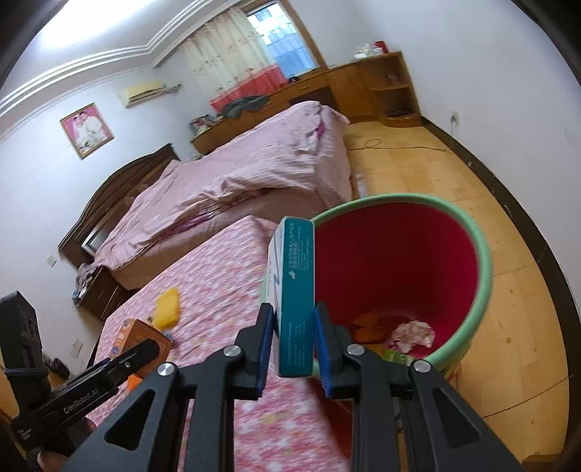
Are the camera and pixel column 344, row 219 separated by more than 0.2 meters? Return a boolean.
True

